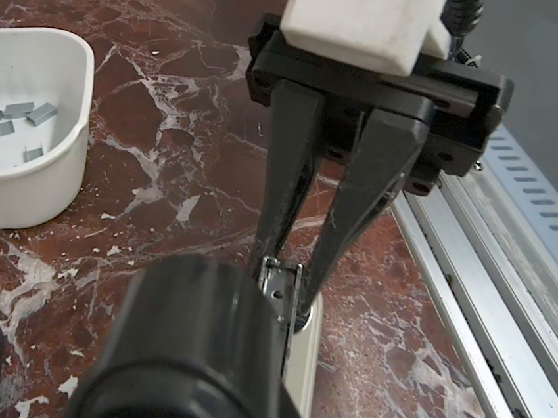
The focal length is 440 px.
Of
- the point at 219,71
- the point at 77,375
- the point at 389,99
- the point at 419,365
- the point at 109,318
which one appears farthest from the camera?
the point at 219,71

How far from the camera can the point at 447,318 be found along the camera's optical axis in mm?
311

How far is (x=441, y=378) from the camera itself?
286 millimetres

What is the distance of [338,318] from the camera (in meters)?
0.294

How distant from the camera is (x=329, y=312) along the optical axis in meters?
0.296

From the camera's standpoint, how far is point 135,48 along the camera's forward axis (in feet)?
1.433

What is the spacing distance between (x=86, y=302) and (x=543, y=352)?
0.270 m

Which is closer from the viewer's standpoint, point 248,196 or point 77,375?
point 77,375

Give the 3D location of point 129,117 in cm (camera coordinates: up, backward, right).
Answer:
(7.6, -37.0, -13.3)

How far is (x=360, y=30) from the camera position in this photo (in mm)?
109

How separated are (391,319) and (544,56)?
15.25 inches

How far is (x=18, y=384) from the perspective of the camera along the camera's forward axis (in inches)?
9.07

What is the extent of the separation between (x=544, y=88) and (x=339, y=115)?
0.386 meters

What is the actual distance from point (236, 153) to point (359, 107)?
196mm

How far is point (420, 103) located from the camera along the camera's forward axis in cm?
17.6

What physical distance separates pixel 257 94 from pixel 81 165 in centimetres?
14.8

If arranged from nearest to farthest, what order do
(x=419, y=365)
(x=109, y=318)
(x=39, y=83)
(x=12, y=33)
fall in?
(x=109, y=318), (x=419, y=365), (x=12, y=33), (x=39, y=83)

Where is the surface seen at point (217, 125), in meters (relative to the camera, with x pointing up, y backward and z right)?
(0.069, -0.383, -0.055)

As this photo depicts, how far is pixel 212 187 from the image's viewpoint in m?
0.338

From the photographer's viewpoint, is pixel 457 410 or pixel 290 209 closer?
pixel 290 209

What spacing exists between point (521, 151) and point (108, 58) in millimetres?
384

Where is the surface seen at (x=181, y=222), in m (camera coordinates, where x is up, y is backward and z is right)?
(-0.008, -0.313, -0.071)
